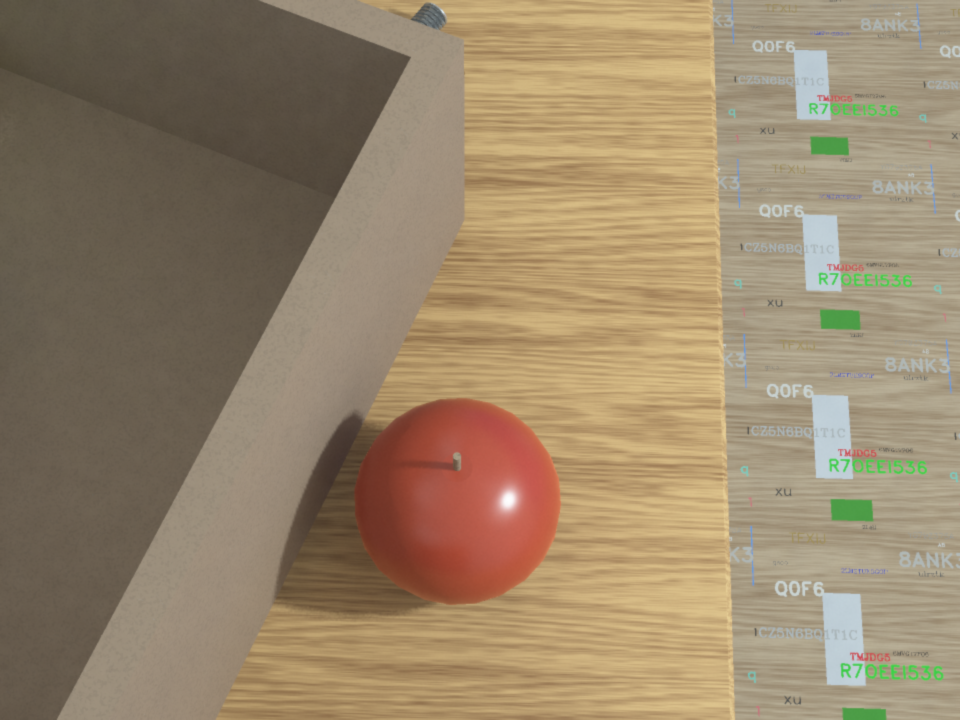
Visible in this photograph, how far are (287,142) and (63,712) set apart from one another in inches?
9.90

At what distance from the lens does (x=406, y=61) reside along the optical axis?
57.2 centimetres

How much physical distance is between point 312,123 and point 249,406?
15.3 centimetres

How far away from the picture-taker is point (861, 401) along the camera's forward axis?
1588 millimetres

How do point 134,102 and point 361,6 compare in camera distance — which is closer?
point 361,6

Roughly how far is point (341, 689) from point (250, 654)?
34mm

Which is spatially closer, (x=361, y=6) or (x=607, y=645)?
(x=361, y=6)

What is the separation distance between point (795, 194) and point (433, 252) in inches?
42.44

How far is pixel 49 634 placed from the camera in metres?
0.61

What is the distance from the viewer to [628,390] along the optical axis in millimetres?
652

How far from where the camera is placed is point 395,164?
55.2 cm

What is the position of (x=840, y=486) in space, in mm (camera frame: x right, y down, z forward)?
(315, 111, 1555)

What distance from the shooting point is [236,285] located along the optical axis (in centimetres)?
66.5

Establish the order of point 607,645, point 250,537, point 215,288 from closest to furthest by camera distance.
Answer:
point 250,537 → point 607,645 → point 215,288

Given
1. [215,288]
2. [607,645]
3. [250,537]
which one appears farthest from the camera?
[215,288]

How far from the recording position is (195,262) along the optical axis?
2.194ft

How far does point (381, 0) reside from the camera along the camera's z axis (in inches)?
28.40

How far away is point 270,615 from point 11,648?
3.48 inches

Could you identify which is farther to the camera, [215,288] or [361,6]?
[215,288]

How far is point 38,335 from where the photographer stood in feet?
2.15

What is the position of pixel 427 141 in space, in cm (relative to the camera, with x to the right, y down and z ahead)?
(-1.7, -7.1, 57.6)

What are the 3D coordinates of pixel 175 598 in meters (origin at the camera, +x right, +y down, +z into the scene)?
(-0.085, 0.067, 0.498)

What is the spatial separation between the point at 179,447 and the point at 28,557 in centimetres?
6.5
